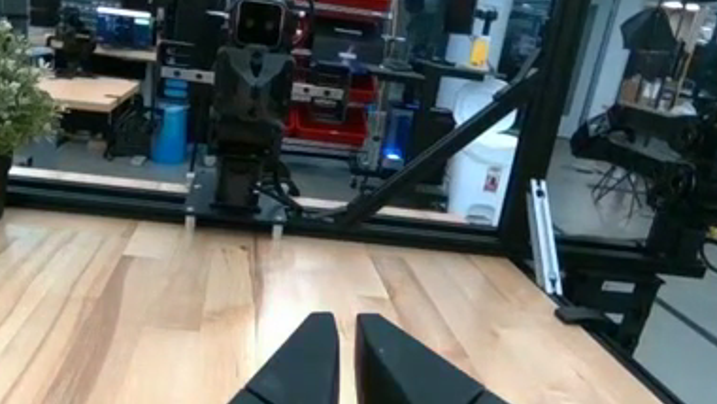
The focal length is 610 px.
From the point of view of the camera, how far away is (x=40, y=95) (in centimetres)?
62.0

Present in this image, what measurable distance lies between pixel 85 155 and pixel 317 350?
3506 millimetres

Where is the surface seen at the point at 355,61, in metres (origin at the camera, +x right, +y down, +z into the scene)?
(-0.035, -1.018, 4.541)

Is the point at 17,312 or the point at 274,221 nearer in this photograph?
the point at 17,312

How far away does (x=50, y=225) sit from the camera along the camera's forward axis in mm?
659

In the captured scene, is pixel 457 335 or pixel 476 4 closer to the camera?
pixel 457 335

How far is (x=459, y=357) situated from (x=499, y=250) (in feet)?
1.030

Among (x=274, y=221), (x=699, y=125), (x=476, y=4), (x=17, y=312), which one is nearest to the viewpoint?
(x=17, y=312)

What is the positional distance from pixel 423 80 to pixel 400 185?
141.23 inches

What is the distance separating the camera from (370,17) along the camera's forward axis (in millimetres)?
4595

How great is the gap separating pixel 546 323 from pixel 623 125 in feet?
1.715

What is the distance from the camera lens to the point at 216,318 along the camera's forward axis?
52.0 cm

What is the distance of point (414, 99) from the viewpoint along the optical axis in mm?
4420

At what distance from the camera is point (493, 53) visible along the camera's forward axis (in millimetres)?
4528

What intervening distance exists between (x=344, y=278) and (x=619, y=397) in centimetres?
28.2

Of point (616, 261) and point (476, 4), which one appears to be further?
point (476, 4)

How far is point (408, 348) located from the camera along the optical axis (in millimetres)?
88

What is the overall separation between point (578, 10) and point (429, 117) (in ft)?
11.729

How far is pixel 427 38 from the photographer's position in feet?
15.240

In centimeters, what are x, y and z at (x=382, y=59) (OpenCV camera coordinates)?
(15.6, -102.9, 455.0)

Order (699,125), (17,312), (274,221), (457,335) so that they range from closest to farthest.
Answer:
(17,312), (457,335), (274,221), (699,125)

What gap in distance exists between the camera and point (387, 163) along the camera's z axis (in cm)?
455.3

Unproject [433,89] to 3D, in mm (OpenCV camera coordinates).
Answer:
(492, -759, 4293)
